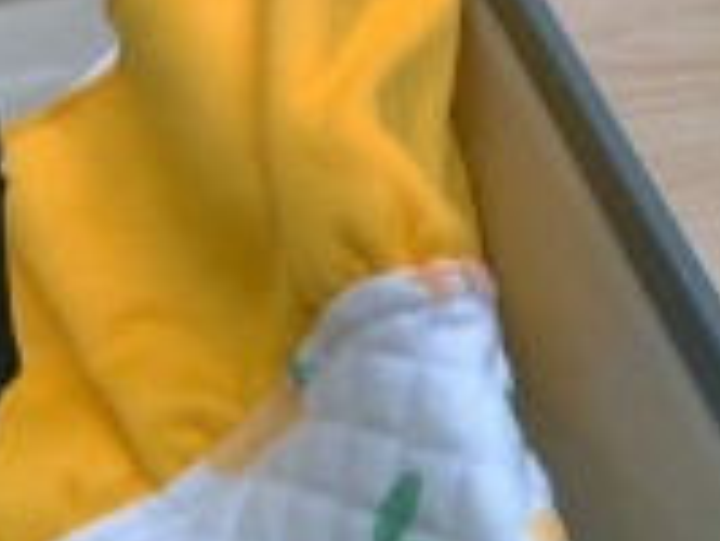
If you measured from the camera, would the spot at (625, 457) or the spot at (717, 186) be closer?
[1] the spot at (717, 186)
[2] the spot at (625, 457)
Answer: 2
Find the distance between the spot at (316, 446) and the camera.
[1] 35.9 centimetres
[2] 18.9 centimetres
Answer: 2
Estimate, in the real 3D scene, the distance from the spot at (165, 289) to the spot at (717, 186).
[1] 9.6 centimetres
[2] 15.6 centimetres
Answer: 2
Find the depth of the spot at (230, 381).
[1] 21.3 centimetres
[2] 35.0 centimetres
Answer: 1
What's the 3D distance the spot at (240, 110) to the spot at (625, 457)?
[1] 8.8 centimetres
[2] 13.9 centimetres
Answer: 1
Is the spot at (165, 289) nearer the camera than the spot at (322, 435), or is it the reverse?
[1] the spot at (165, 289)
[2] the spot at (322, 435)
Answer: 2
